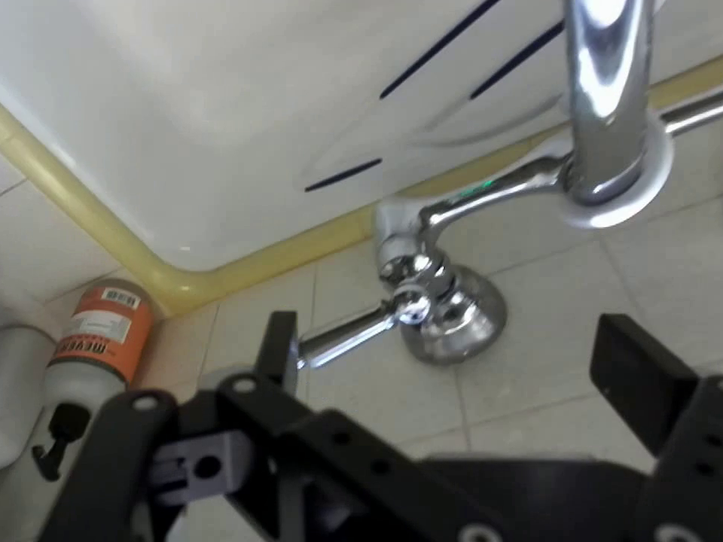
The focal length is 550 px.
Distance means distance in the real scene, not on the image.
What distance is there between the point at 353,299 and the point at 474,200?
167 millimetres

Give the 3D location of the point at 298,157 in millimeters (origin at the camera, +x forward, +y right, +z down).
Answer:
(508, -58, -105)

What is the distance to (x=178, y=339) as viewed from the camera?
51.4cm

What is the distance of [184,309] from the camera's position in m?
0.54

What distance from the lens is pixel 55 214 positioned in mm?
461

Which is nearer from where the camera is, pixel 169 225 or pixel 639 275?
pixel 639 275

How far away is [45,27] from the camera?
45.2 centimetres

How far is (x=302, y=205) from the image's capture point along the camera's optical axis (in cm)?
48.4

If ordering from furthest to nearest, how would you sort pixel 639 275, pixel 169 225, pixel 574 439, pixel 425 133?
pixel 169 225
pixel 425 133
pixel 639 275
pixel 574 439

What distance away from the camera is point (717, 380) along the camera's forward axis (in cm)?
12.2

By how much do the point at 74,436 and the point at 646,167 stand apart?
1.388ft

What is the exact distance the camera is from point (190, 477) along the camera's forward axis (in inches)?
4.36

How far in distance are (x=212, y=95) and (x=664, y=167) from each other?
0.43m

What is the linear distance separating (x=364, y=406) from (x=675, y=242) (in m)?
0.22

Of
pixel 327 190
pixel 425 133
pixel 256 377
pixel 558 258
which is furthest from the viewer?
pixel 327 190

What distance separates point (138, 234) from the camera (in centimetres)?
50.4

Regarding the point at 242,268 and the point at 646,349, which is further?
the point at 242,268

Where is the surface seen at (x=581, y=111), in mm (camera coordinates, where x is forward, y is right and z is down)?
(215, 84, -61)

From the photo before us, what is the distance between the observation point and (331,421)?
0.10 m

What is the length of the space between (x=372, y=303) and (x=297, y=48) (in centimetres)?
26.5

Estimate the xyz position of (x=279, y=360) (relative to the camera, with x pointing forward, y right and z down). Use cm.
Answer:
(12.7, -1.9, 2.1)

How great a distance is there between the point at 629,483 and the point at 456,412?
0.24 m

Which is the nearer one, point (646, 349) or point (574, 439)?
point (646, 349)
